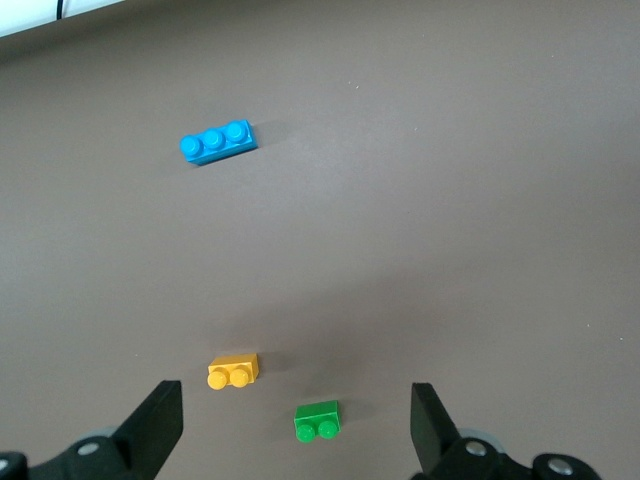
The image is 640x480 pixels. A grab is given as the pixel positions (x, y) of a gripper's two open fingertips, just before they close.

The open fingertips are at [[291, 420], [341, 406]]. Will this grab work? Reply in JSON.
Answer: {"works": true}

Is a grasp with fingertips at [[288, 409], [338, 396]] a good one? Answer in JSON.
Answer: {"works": false, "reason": "misses"}

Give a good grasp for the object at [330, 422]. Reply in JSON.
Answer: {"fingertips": [[287, 421], [348, 414]]}

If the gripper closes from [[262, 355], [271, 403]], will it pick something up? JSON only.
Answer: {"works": false, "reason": "misses"}

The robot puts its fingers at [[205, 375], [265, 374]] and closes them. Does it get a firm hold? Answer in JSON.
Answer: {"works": true}

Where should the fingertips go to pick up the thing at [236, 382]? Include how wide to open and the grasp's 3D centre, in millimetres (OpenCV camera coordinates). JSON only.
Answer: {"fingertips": [[230, 350], [238, 389]], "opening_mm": 58, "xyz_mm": [-128, 180, 555]}

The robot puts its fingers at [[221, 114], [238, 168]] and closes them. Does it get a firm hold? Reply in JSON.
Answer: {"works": true}

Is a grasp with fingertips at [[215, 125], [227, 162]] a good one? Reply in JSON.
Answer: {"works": true}

